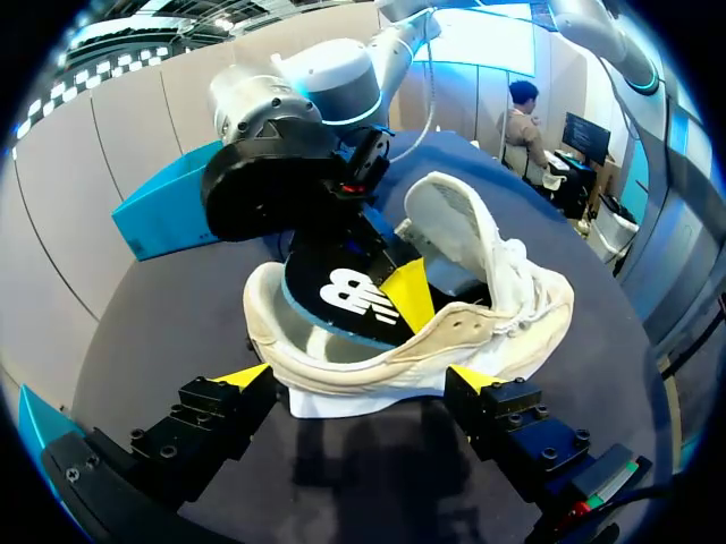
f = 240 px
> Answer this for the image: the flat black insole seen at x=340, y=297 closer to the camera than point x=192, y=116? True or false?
True
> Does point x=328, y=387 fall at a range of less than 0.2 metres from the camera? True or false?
True
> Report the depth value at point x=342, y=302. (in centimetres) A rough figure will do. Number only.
12
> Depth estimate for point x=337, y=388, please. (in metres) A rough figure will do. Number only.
0.12
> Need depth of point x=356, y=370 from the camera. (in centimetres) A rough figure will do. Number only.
12
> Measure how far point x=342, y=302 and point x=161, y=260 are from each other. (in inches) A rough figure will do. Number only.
18
